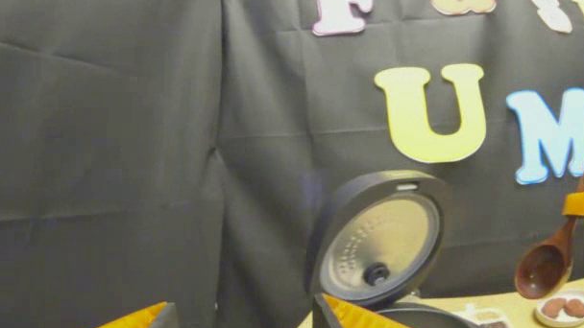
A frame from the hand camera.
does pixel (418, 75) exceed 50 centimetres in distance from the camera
Yes
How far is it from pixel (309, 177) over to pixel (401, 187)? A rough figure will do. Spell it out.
Fifty-eight centimetres
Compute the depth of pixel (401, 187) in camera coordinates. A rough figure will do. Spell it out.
Thirty-nine centimetres
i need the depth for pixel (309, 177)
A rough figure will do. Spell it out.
Ninety-seven centimetres
